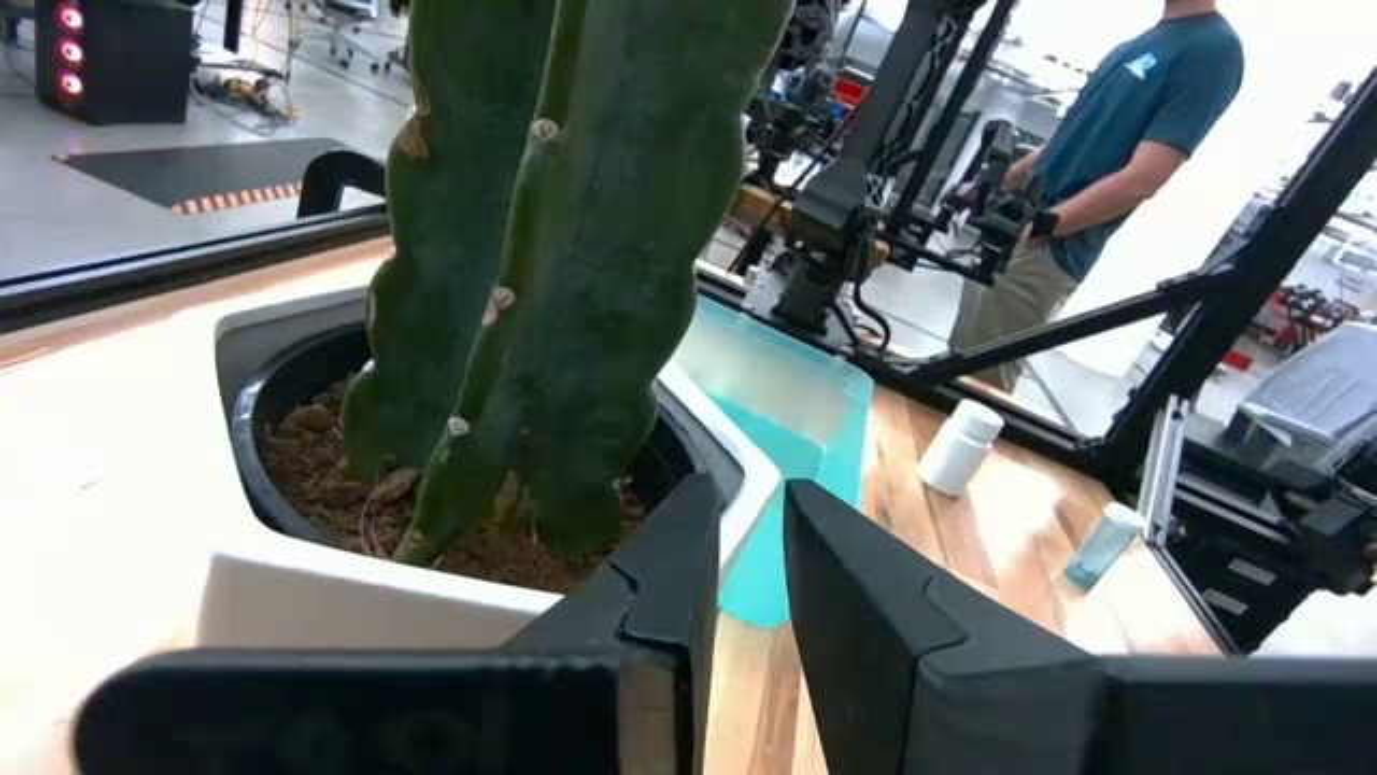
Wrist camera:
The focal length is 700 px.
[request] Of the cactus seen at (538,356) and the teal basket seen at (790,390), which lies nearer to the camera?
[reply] I'd say the cactus.
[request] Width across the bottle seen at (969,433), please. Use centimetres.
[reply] The bottle seen at (969,433): about 4.1cm.
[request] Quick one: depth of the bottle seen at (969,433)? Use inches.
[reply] Looks like 22.3in.
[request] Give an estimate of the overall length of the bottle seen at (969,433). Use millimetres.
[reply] I'd guess 80mm.
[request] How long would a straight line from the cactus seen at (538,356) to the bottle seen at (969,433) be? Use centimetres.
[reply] Roughly 49.3cm.
